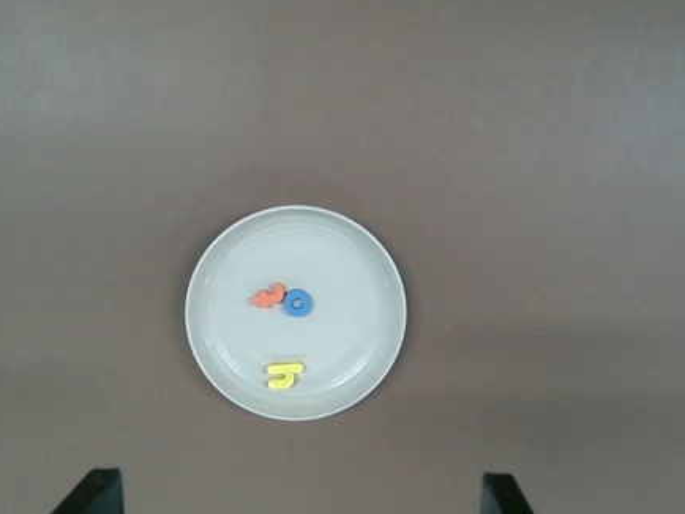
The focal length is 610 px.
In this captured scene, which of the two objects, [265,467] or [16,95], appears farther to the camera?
[265,467]

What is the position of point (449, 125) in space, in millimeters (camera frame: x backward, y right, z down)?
(-557, 97, -120)

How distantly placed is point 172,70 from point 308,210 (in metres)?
0.17

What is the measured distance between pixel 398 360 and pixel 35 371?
0.34m

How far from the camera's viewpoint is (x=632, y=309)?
58.8 centimetres

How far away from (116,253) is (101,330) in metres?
0.07

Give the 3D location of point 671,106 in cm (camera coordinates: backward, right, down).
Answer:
(-56.4, 30.6, -14.0)

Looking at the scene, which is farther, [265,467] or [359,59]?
[265,467]

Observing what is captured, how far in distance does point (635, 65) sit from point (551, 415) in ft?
1.12

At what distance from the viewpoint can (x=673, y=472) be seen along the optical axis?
2.010ft

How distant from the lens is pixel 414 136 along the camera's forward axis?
557 mm

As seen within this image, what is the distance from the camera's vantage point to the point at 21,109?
0.54 metres

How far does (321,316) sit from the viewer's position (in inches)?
22.51

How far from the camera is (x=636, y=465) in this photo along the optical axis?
0.61 meters

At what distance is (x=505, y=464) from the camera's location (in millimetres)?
603

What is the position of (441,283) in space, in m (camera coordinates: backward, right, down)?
(-0.576, 0.093, 0.025)

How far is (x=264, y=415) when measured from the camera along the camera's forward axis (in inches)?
22.20

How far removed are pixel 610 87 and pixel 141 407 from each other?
531mm

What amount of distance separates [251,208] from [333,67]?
14.7 cm

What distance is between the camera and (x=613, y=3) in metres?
0.55
